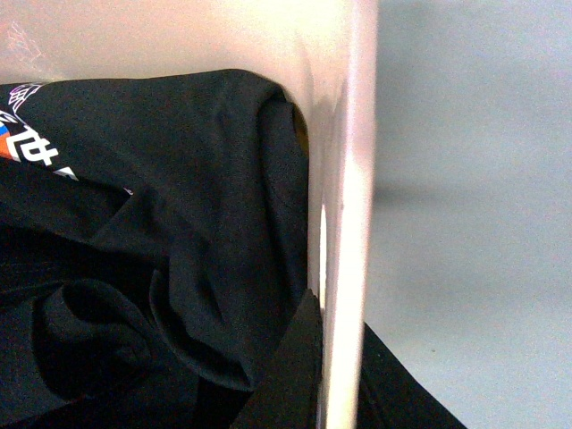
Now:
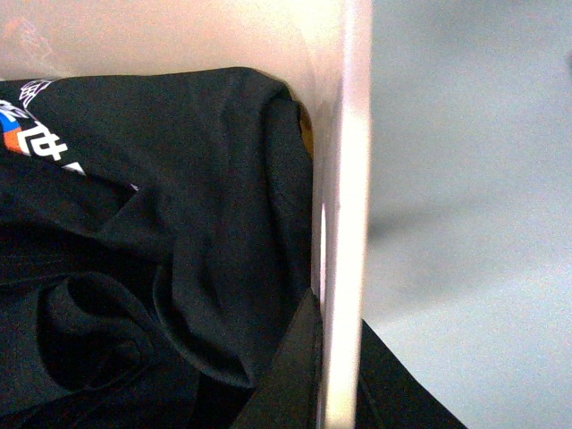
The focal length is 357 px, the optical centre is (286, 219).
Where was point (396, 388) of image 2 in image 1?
on the gripper
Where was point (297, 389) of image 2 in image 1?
on the gripper
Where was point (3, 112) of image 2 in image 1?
out of view
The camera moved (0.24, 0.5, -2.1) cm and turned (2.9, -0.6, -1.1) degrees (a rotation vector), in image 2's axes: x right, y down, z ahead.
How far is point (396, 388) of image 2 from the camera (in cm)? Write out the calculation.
Match in image 1: it moves with the camera, so can't triangulate
Depth ≈ 6.7 cm
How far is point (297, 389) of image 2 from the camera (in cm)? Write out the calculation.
Match in image 1: it moves with the camera, so can't triangulate
Depth ≈ 6.5 cm
